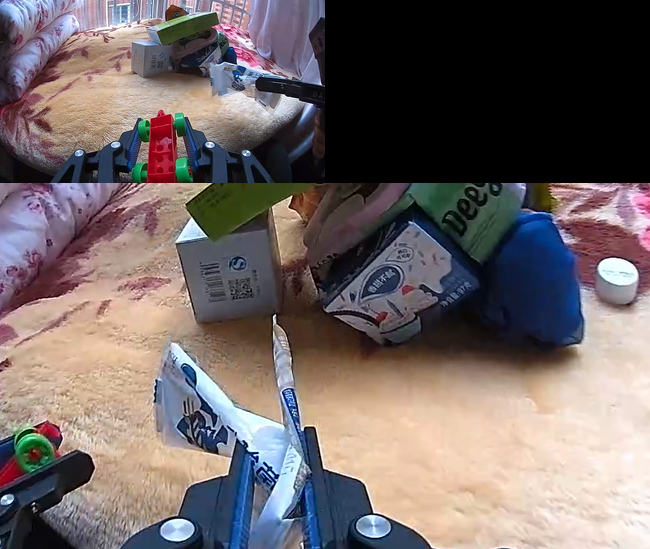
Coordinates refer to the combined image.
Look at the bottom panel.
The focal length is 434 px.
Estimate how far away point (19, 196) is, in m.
0.464
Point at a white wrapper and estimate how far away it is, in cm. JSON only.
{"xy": [217, 424], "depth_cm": 14.1}
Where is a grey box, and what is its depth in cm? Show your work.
Pixel: (231, 268)
Edge pixels: (184, 274), (279, 261)
Span in the image = √((279 − 184)² + (274 − 261)²) = 96 px
Physical span ≈ 6.4 cm
Depth = focal length × physical span / span in the image = 434 × 6.4 / 96 = 28.9 cm
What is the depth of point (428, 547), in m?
0.071
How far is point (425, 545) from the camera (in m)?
0.071
